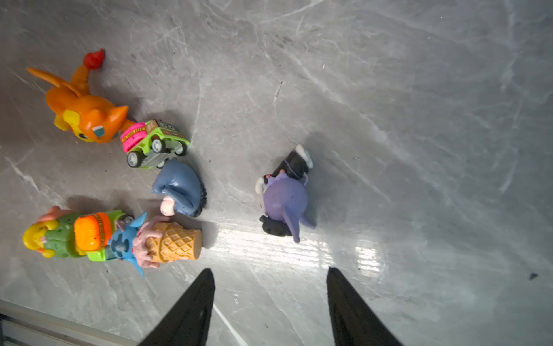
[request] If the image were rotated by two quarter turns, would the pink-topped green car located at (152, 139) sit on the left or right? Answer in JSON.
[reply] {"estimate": "right"}
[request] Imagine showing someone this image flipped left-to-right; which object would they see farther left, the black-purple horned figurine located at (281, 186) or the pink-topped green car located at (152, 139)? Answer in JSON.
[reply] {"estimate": "the black-purple horned figurine"}
